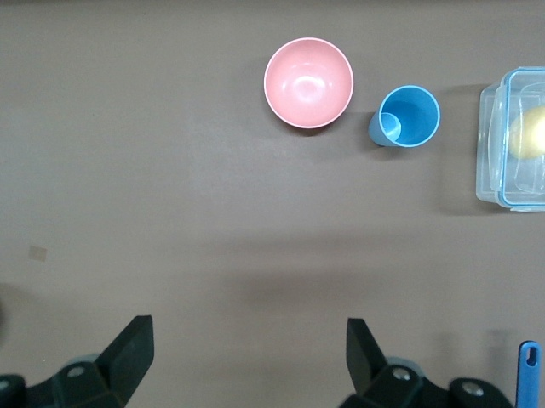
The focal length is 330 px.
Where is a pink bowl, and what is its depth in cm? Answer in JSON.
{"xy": [309, 78], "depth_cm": 53.3}
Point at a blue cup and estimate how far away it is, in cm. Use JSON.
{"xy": [405, 121], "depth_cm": 52.6}
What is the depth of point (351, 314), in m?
0.568
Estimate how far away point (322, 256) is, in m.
0.562
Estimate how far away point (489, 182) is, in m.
0.521
